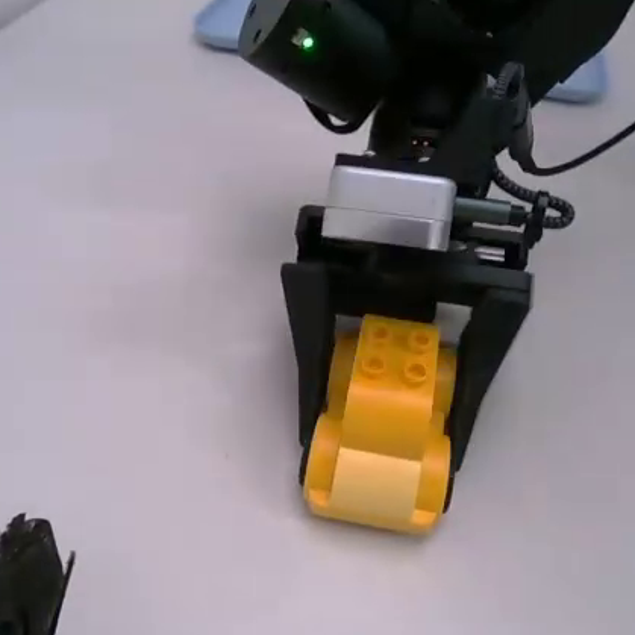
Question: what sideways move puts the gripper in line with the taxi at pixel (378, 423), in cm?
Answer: right by 1.4 centimetres

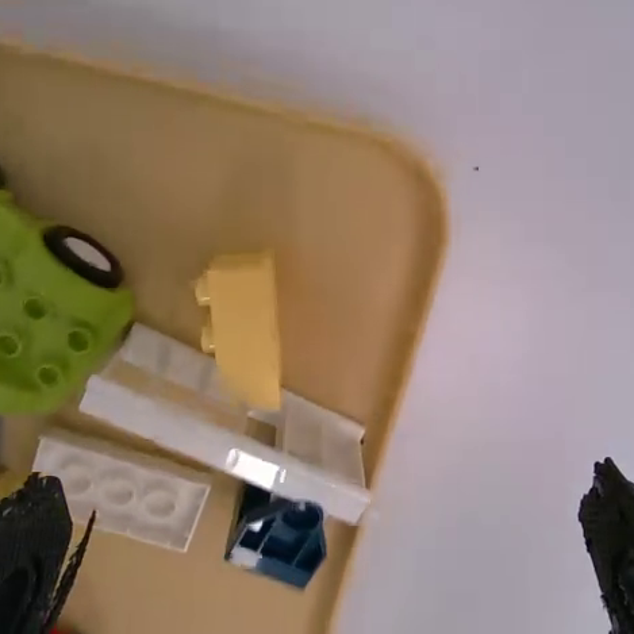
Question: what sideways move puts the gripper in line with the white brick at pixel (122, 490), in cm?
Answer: left by 7.6 centimetres

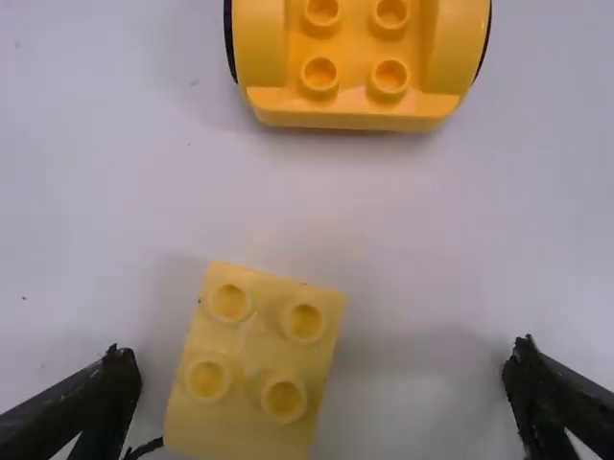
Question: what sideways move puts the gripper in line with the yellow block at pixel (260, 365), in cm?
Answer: left by 1.2 centimetres

